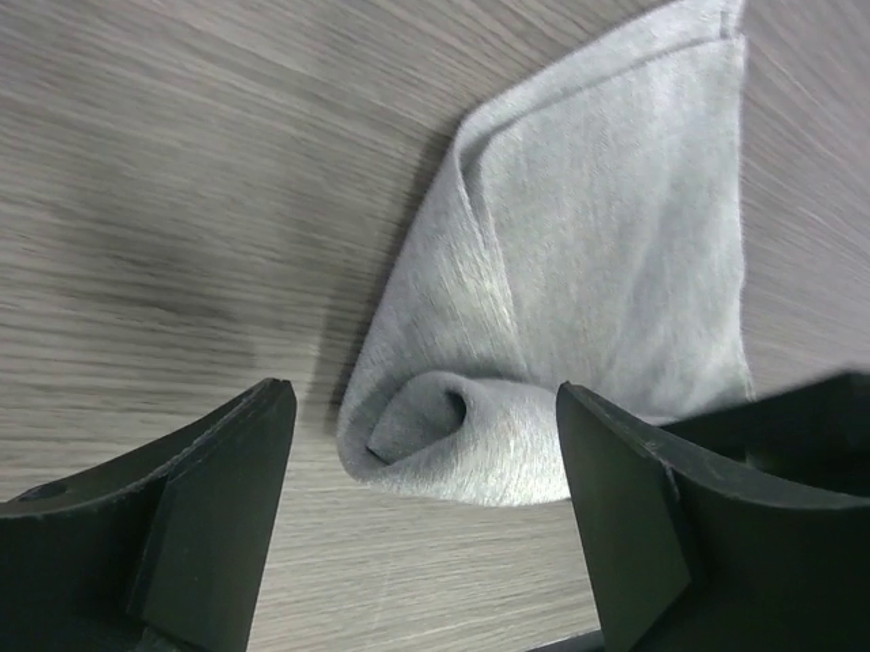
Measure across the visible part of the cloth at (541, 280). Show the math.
Physical span ≈ 15.1 cm
Edge pixels: (538, 75), (546, 500)
Apparent span = sqrt((546 - 538)^2 + (500 - 75)^2) = 425 px
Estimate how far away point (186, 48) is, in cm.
12.8
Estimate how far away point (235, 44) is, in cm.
13.4
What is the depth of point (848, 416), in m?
0.147
